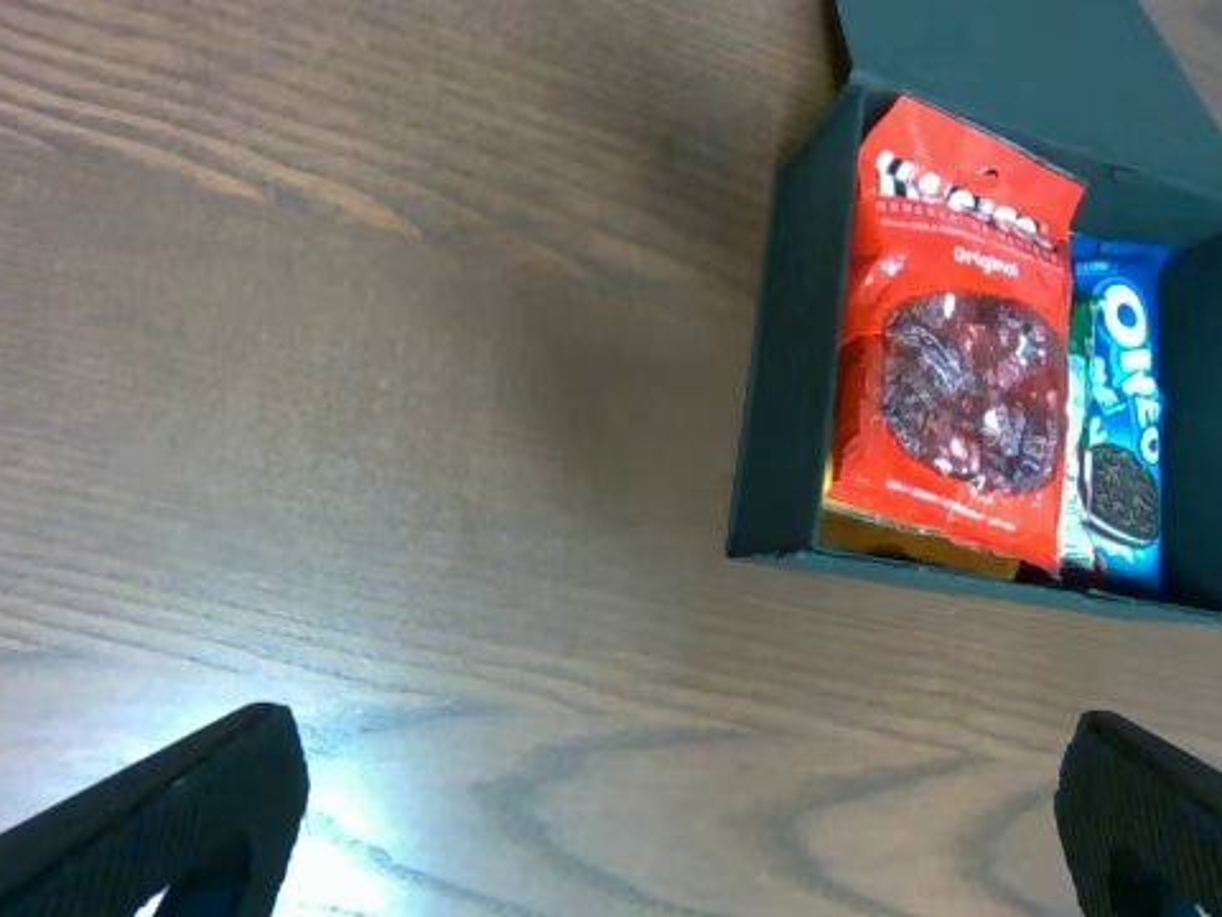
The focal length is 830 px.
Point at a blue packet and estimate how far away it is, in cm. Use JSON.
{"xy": [1113, 266], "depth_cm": 39.1}
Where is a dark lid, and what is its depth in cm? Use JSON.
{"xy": [1057, 72], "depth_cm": 36.7}
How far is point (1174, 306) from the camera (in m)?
0.388
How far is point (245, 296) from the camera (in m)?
0.321
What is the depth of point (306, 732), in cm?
30.6
